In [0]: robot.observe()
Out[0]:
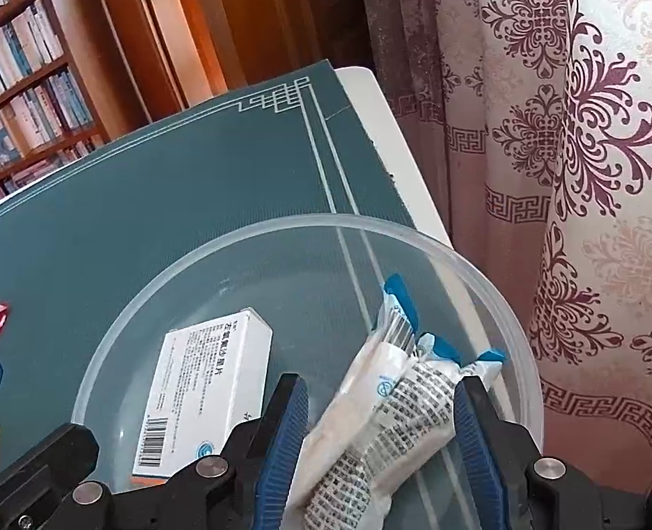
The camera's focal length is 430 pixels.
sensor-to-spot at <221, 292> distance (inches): 10
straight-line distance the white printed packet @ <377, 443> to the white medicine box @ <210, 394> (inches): 3
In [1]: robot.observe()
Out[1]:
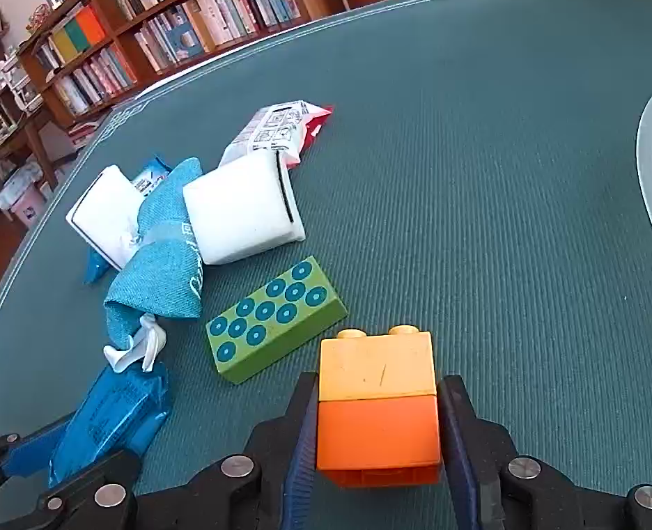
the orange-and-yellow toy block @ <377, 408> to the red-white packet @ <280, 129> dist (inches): 8
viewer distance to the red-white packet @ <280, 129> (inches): 10
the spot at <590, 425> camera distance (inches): 4
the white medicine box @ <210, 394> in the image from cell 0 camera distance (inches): 7
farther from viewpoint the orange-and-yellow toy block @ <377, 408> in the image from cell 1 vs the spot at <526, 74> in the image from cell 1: spot at <526, 74> in the image from cell 1
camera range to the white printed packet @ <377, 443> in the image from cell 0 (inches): 6
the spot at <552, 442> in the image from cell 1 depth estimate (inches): 4
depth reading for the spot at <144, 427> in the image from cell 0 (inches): 8
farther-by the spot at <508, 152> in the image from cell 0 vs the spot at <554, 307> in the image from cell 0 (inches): 8
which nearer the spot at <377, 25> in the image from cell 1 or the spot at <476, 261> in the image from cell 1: spot at <476, 261> in the image from cell 1
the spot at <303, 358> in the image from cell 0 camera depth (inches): 9
